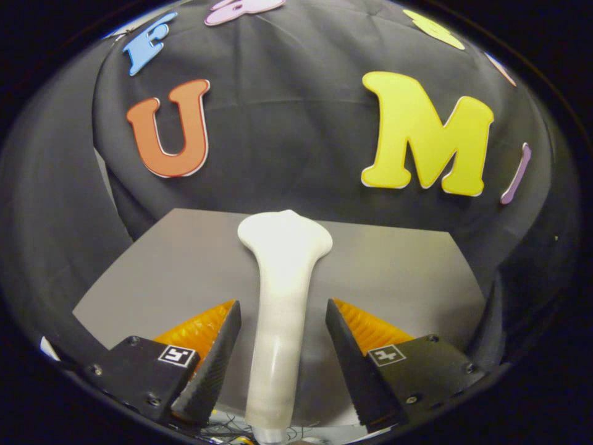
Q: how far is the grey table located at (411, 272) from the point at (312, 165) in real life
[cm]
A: 31.4 centimetres
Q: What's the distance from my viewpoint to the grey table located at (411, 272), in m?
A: 0.184 metres
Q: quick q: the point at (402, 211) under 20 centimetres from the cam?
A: No
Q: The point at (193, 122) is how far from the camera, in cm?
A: 34.9 centimetres
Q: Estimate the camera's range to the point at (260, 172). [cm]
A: 42.6 centimetres
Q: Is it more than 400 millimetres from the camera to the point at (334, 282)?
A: No
